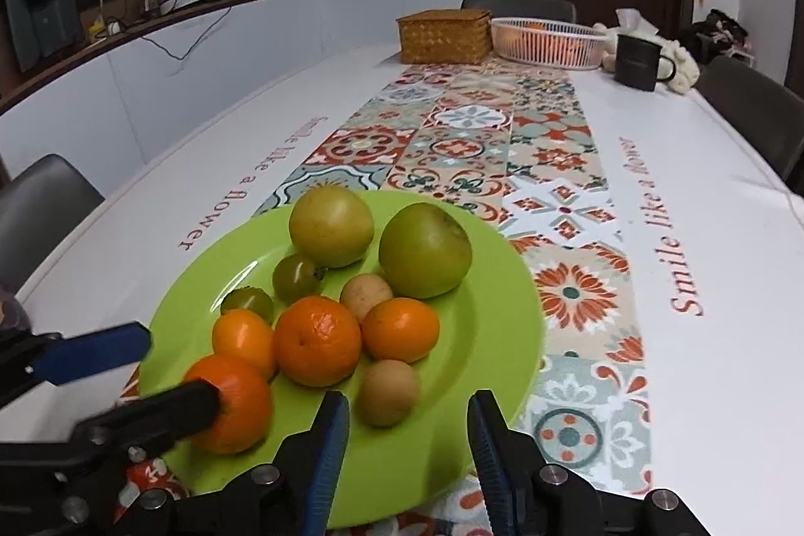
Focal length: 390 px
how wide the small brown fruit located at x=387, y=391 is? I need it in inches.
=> 0.9 in
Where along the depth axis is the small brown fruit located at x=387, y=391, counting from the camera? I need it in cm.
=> 15.2 cm
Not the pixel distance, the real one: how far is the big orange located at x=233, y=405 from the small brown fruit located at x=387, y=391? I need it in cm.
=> 6.1 cm
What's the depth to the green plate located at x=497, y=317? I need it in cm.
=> 18.7 cm
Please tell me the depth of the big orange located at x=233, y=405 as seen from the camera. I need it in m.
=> 0.132 m
